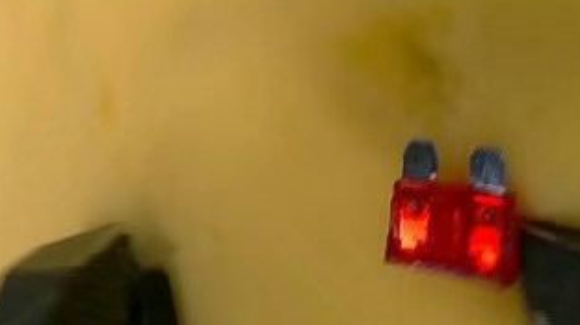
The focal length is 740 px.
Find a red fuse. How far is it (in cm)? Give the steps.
Pixel: (454, 227)
Endpoints: (390, 204), (520, 220)
Size in pixels = sqrt((520 - 390)^2 + (220 - 204)^2) = 131 px
Physical size: about 1.6 cm
Distance = focal length * physical size / size in pixels = 740 * 1.6 / 131 = 9.0 cm
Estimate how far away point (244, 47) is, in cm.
10.9
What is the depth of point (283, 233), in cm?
10.8
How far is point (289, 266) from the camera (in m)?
0.11
